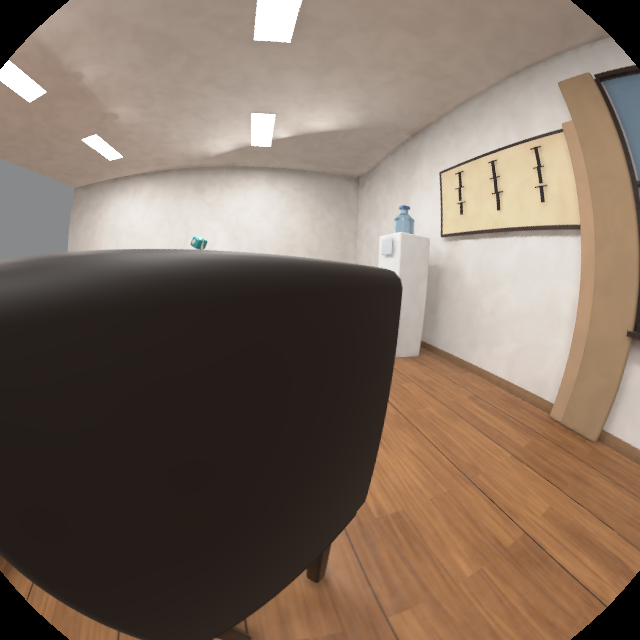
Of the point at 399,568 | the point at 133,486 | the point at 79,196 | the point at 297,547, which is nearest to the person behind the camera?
the point at 133,486

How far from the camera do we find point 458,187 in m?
2.317

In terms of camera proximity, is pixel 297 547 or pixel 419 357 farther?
pixel 419 357

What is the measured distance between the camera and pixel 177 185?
4.304 meters

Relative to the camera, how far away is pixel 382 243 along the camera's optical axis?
9.427 feet

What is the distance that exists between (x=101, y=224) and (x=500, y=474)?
25.102 ft

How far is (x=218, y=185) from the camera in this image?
14.966 feet

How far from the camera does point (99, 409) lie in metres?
0.062

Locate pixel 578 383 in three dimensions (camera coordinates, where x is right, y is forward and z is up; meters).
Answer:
(1.927, 1.043, -0.473)

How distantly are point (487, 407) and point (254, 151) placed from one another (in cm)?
537.0

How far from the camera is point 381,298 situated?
0.250 metres

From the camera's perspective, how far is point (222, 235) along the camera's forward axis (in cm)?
483.4

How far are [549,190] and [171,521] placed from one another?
2.618 metres

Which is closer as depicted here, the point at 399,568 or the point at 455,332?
the point at 399,568

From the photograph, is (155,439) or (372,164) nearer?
(155,439)

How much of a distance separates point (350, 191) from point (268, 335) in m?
6.082

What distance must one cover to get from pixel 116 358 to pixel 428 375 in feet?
8.530

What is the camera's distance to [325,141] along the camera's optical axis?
3.570 m

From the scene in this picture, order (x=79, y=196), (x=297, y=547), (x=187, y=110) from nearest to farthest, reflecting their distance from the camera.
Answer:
1. (x=297, y=547)
2. (x=187, y=110)
3. (x=79, y=196)

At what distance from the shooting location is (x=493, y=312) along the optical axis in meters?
2.090

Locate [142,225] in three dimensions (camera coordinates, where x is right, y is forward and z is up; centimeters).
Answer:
(-405.3, 427.4, 215.8)

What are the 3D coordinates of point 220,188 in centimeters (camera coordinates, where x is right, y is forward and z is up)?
(-220.9, 459.0, 292.0)

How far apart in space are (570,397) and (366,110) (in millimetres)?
4033
